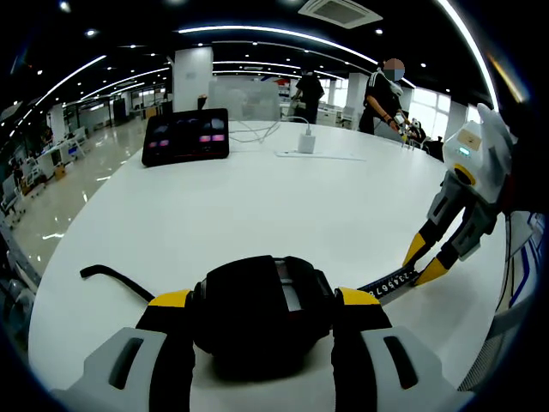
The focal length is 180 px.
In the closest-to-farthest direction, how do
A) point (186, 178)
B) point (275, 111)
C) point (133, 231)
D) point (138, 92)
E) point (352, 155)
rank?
1. point (133, 231)
2. point (186, 178)
3. point (352, 155)
4. point (275, 111)
5. point (138, 92)

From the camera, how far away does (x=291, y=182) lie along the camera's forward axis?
35.1 cm

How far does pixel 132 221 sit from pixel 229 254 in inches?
6.66

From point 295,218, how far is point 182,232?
160 millimetres

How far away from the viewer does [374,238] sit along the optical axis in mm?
235

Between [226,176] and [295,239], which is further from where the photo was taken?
[226,176]

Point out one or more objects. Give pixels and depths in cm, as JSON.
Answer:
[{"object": "case", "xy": [257, 287], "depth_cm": 7.7}]

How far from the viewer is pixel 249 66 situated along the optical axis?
15.341 feet

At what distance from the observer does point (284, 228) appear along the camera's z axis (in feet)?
0.798

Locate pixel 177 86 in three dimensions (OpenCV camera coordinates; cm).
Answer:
(-225.6, -302.3, 325.6)

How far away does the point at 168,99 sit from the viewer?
3.490 meters

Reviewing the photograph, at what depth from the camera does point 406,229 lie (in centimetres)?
25.3

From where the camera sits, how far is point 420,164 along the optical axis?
27.40 inches

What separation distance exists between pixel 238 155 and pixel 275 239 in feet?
1.008

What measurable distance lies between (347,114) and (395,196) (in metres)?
5.637

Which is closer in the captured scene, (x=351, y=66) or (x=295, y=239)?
(x=295, y=239)

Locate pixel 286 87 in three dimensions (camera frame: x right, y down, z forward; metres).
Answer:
(0.575, -3.904, 4.810)

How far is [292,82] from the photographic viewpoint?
479.3 cm
